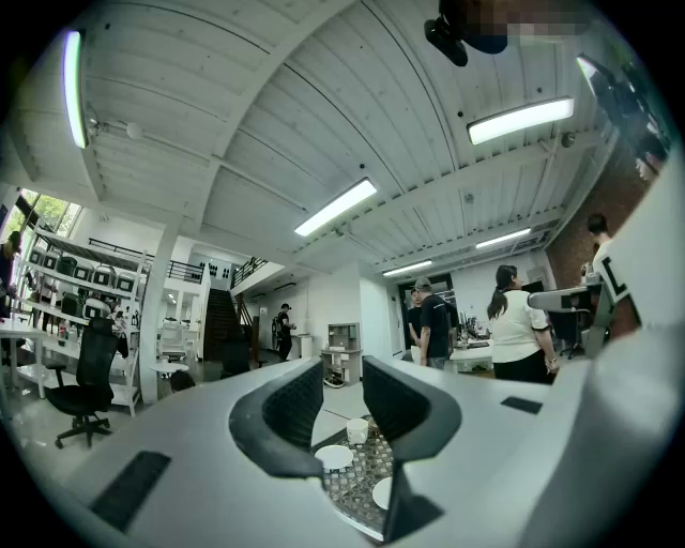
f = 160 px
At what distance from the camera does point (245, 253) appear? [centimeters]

285.1 centimeters

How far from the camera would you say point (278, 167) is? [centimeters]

155.7 centimeters

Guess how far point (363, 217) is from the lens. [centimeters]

243.2 centimeters

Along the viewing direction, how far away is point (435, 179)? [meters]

1.726 meters

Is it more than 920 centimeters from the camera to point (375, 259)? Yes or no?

no

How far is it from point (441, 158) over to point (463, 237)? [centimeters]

227.1 centimeters

